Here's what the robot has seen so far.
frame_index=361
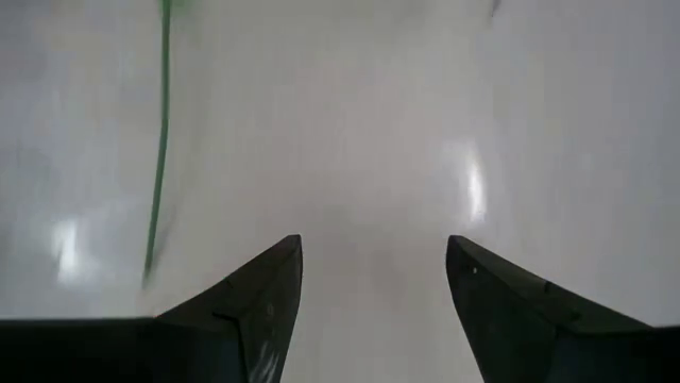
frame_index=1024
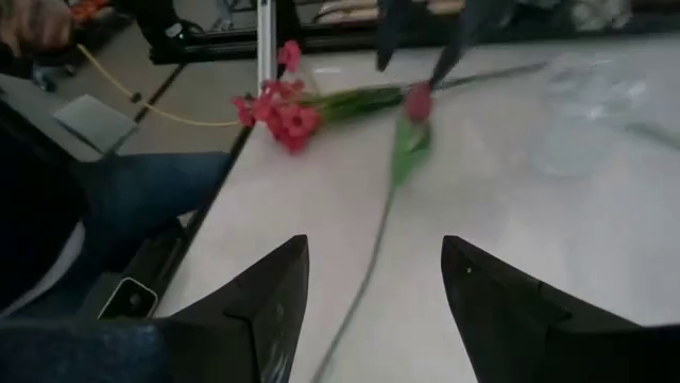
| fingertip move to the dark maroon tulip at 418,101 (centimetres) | 7.5 right, 1.5 up and 31.3 forward |
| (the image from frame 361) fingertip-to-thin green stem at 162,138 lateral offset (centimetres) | 14.3 left |
